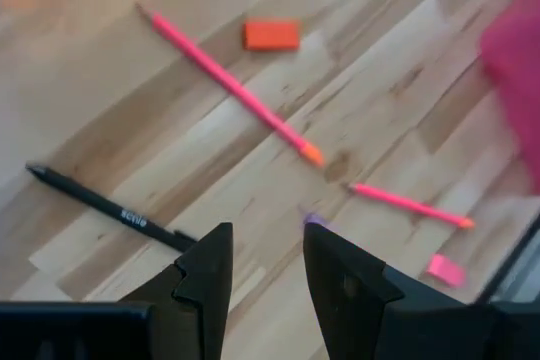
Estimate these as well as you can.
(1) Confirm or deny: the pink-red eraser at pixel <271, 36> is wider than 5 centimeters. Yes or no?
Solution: no
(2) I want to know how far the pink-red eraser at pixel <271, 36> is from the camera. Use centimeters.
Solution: Around 25.4 centimeters.
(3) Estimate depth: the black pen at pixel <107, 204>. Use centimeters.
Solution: 21.7 centimeters or so.
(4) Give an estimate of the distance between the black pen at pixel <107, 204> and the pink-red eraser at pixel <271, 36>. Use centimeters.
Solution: Roughly 17.6 centimeters.
